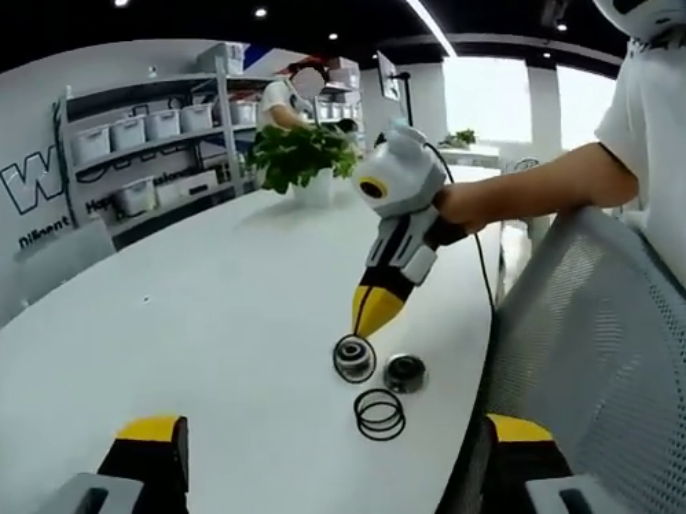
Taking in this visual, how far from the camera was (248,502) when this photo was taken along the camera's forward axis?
0.524 feet

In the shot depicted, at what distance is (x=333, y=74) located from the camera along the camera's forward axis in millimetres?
3996

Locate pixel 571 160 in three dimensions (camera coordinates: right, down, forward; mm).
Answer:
(261, -122, 248)

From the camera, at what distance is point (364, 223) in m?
0.761

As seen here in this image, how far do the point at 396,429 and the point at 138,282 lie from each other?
66.5cm

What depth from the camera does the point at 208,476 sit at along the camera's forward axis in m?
0.179

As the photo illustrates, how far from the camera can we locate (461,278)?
0.454 meters

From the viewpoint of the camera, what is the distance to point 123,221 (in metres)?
1.798

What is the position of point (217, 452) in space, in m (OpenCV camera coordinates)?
(-0.117, 0.175, 0.204)

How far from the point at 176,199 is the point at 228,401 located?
244.8cm

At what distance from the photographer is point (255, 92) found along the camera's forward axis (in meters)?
3.036

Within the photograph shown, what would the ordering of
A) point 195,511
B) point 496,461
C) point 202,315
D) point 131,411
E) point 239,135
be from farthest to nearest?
point 239,135, point 202,315, point 131,411, point 195,511, point 496,461

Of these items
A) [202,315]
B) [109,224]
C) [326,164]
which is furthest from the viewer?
[109,224]

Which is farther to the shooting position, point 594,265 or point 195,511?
point 594,265

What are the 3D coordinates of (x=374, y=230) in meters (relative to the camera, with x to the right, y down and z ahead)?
(0.076, -0.066, 0.702)

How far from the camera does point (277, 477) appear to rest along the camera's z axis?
184mm

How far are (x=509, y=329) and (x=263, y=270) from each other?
44.3 cm

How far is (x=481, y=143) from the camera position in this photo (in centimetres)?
483.7

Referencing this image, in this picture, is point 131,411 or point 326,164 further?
point 326,164

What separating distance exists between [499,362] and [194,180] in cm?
277.0

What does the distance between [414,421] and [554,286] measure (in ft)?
0.669

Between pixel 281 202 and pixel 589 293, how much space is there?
3.485 ft

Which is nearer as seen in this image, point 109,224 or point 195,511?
point 195,511
